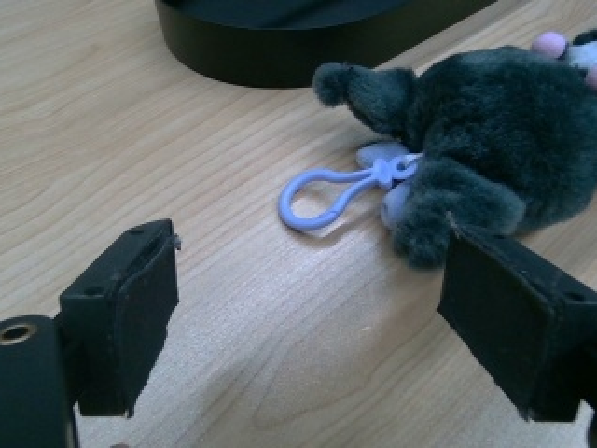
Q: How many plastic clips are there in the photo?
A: There is one plastic clip.
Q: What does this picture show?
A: It shows a dark plush toy with a clip attached, lying on a wood-grain surface in front of a gripper's open black jaws.
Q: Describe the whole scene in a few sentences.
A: A dark, fuzzy plush toy with a light purple plastic clip lies on a light wood-grain surface. Part of a black, round-edged object is visible at the top, and two black gripper jaws reach in from the left and right sides.
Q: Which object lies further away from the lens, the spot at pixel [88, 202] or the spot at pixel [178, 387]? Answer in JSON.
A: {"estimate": "spot at pixel [88, 202]"}
